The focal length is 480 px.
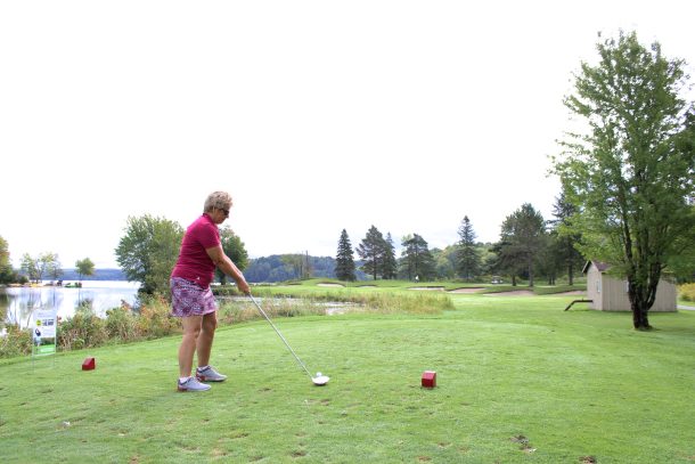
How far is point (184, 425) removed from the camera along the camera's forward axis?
13.6 feet

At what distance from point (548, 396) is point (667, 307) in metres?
24.1

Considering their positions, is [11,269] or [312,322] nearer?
[312,322]

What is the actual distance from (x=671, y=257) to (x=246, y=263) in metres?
67.3

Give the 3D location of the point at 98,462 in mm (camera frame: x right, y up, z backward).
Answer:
(-1761, -1628, -3410)

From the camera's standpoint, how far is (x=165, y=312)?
1666 cm

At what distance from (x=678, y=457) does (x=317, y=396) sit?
3.13 meters

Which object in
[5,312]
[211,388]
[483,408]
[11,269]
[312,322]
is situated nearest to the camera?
[483,408]

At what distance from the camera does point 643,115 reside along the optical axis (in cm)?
1552

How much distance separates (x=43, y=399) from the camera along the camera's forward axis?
524 centimetres

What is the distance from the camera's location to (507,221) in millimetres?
73438

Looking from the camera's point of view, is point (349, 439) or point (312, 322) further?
point (312, 322)

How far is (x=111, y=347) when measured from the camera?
1068 cm

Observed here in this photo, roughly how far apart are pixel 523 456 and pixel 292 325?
1034cm

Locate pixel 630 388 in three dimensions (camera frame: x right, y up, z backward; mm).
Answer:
(3415, -1883, -5816)

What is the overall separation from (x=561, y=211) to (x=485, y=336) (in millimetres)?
64305

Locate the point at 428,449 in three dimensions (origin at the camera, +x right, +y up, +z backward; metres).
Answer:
(0.61, -1.62, -3.59)

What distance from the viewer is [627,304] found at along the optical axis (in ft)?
82.5

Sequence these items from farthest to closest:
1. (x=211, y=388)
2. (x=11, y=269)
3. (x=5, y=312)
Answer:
(x=11, y=269), (x=5, y=312), (x=211, y=388)

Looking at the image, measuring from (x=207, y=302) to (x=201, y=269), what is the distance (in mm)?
403

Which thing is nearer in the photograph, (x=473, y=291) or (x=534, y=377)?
(x=534, y=377)

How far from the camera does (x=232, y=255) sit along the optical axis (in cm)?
7644

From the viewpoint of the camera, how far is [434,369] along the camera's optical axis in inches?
251
